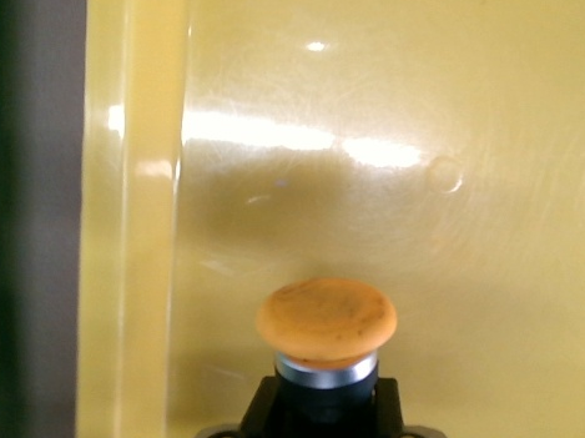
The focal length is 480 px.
Prompt: Which side of the image would the yellow tray at <494, 127> move toward on its way to the yellow-orange button, the left or the right?
Response: Left.

Prompt: Can you tell me if the yellow-orange button is narrow enough for a gripper that opens to 0.02 m? Return a boolean.
Response: False

Prompt: For moving the yellow tray at <494, 127> to the yellow-orange button, state the direction in the image: up or down.
Response: Down.

Prompt: The yellow tray at <494, 127> stays put while the yellow-orange button is moved to it. Is that move closer to the camera or farther from the camera?
Response: Farther.

